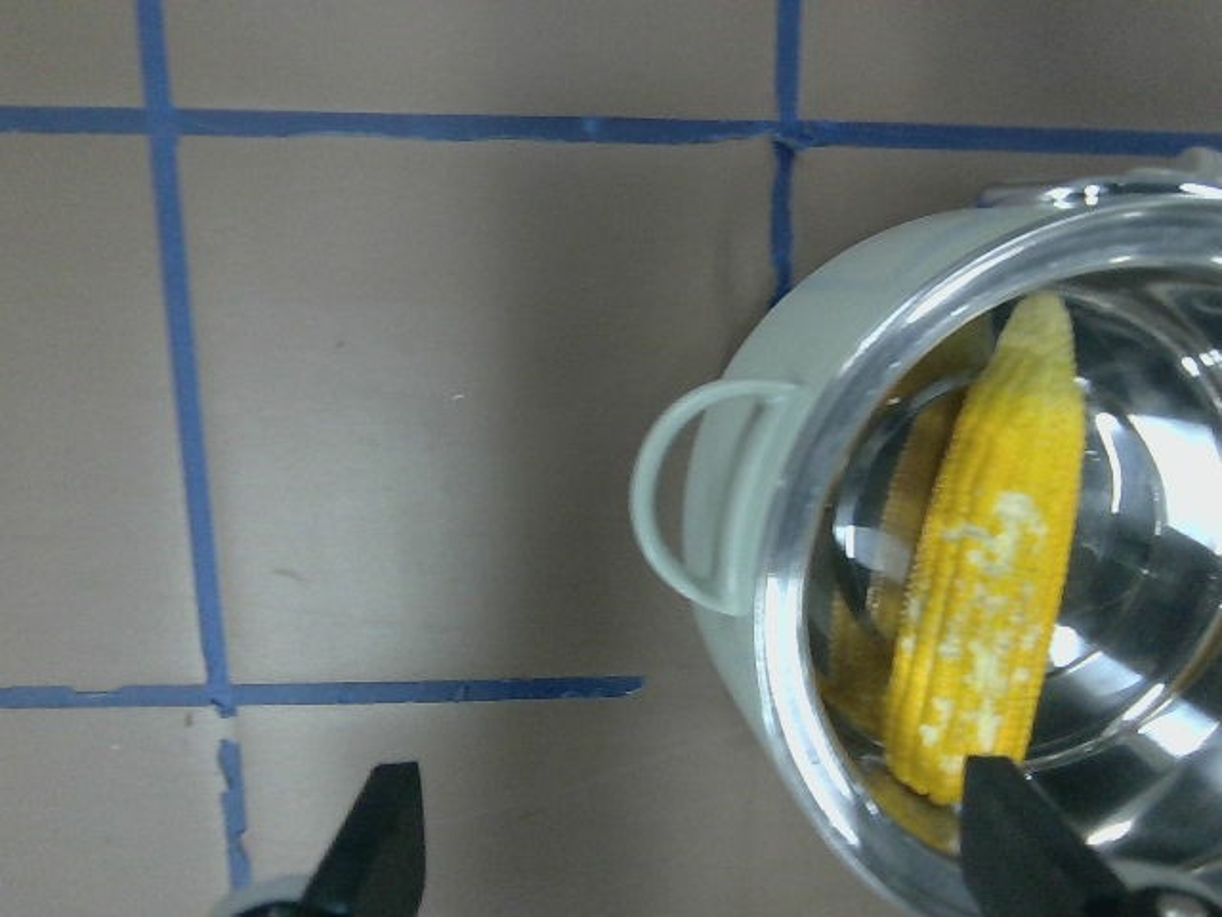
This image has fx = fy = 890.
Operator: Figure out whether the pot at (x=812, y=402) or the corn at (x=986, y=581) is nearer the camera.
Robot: The pot is in front.
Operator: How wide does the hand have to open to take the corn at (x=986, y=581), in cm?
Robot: Around 5.0 centimeters across.
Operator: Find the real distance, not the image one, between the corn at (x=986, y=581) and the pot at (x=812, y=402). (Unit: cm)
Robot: Somewhere around 10.8 centimeters.
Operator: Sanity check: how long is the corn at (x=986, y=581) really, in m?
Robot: That's around 0.182 meters.
